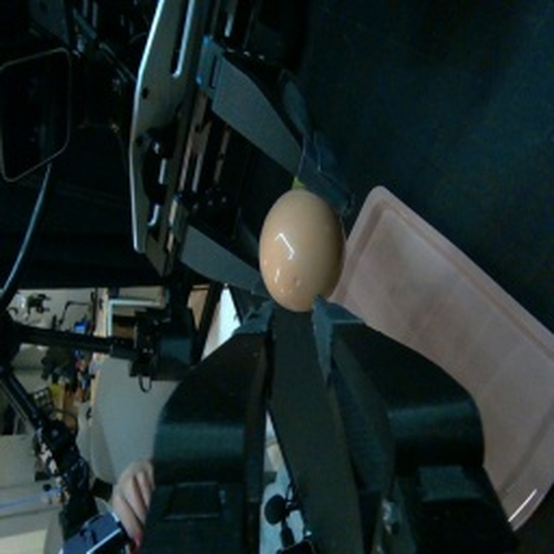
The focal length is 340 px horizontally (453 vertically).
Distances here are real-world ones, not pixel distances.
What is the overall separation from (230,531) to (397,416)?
0.125ft

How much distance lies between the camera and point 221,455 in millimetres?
70

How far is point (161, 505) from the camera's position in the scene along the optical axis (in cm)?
6.9

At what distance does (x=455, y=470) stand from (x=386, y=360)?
0.026 metres

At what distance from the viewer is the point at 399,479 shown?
0.071 m

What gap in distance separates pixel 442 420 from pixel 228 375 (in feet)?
0.167

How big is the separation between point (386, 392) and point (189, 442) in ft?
0.146

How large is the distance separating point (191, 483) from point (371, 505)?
2.23 inches

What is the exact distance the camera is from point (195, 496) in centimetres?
7.0

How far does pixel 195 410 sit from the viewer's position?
7.6cm

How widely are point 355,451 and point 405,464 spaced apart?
1.54 inches

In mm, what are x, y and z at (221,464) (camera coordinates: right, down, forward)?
(-12, 29, 70)

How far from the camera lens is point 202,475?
0.231ft

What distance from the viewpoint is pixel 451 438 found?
0.231ft

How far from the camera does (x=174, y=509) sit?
0.223ft

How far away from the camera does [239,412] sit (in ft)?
0.246

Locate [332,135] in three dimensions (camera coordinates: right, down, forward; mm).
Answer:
(64, -127, 410)

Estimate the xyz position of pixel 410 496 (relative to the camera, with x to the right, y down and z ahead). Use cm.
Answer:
(2.6, 3.3, 6.8)
